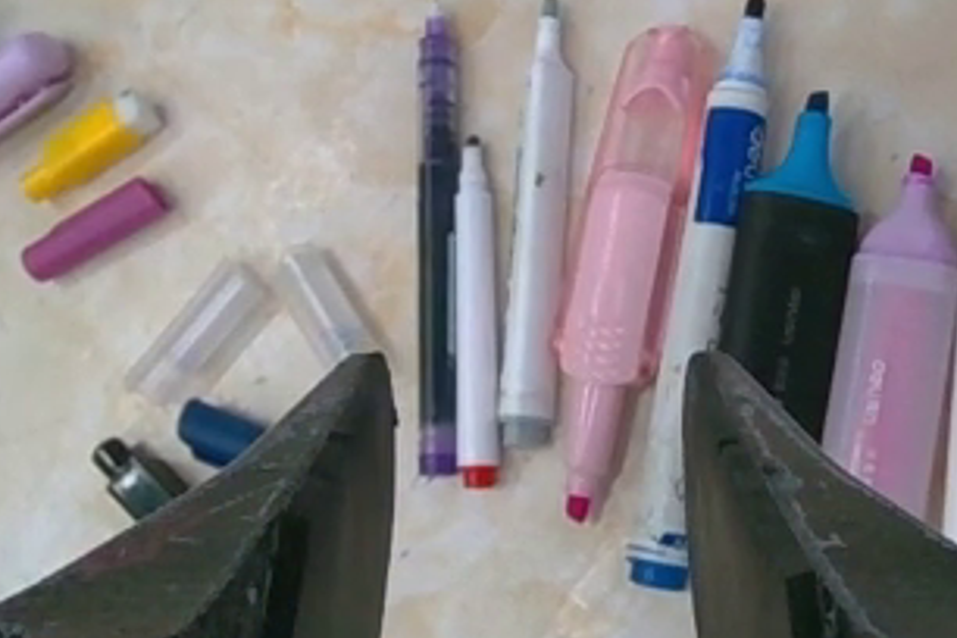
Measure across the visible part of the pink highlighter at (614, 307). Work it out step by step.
Physical span ≈ 11.8 cm
Edge pixels: (572, 517), (671, 26)
Apparent span = √((671 - 572)² + (517 - 26)²) = 501 px
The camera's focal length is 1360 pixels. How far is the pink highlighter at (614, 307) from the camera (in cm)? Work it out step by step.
Distance from the camera = focal length · physical span / apparent span = 1360 · 11.8 / 501 = 32.0 cm
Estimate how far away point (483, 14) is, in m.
0.353
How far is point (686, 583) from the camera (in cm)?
29.4
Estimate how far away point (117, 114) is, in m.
0.363
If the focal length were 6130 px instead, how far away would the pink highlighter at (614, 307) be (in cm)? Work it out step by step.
Distance from the camera = focal length · physical span / apparent span = 6130 · 11.8 / 501 = 144.4 cm
